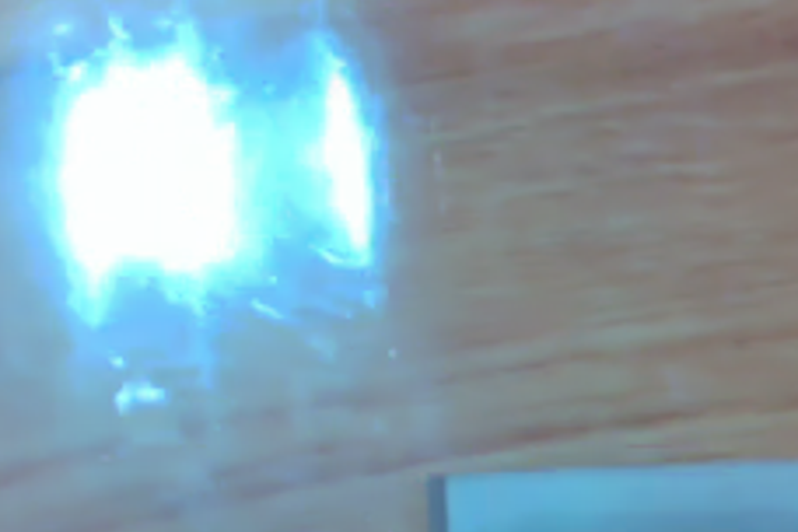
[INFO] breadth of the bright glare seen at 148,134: 0.030 m
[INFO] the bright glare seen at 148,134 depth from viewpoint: 0.264 m
